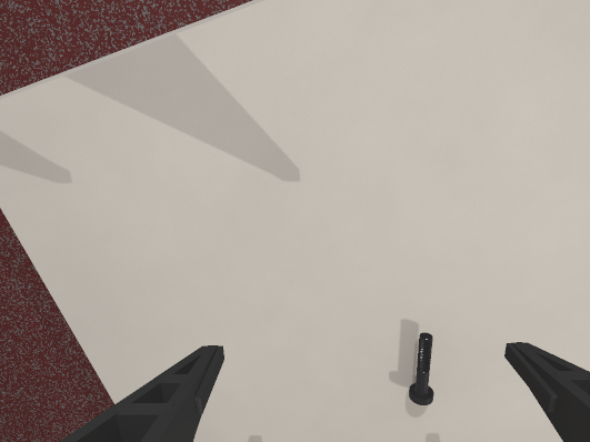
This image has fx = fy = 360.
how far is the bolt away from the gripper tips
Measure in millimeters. 77
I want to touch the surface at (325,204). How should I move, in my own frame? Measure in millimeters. 11 to the left, then 30 up, then 60 forward
